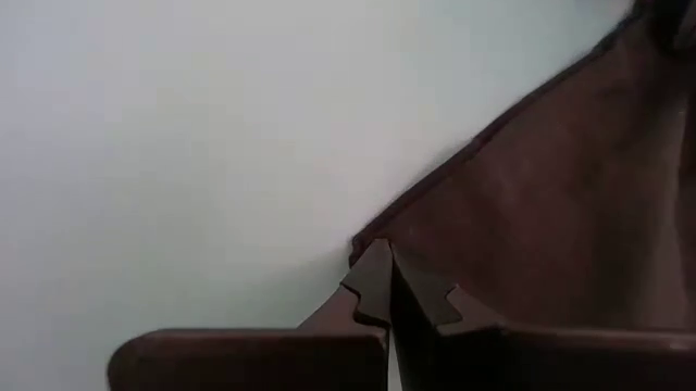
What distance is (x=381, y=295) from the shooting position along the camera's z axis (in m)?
0.07

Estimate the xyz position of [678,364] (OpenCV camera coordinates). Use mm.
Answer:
(33, 17, 36)

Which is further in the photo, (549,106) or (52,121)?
(549,106)

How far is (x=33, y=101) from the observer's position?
0.10 meters

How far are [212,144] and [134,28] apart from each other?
0.131 feet

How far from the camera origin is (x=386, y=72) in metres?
0.13

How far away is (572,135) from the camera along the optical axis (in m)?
0.17

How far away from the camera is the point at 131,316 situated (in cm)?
9.7

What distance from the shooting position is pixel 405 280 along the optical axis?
7.9cm

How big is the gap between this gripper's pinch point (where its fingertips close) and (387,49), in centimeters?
7.6

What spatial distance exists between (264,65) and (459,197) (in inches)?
3.47

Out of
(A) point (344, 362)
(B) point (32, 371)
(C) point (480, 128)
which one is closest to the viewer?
(A) point (344, 362)

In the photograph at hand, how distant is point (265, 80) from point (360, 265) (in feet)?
0.22

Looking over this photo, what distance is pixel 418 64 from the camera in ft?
0.44

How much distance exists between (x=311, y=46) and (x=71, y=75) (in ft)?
0.23

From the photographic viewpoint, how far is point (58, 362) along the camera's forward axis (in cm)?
9.1

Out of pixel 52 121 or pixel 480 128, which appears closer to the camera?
pixel 52 121

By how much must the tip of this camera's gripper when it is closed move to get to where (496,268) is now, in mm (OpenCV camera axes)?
(48, 11, 35)

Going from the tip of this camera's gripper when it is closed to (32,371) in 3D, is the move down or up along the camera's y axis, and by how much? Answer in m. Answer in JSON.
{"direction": "down", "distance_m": 0.026}

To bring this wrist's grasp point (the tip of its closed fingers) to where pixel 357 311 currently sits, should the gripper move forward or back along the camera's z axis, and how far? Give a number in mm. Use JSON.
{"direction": "back", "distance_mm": 46}

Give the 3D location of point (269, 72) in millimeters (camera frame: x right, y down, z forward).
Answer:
(-27, -41, 114)

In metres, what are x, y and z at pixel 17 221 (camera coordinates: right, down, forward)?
(-0.088, 0.006, 0.092)

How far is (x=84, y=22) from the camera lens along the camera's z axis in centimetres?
10.0

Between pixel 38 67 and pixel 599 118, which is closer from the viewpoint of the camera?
pixel 38 67

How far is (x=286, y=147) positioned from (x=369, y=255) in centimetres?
4.7

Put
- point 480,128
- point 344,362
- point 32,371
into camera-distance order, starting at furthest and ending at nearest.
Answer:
point 480,128, point 32,371, point 344,362

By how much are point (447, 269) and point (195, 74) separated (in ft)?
0.37
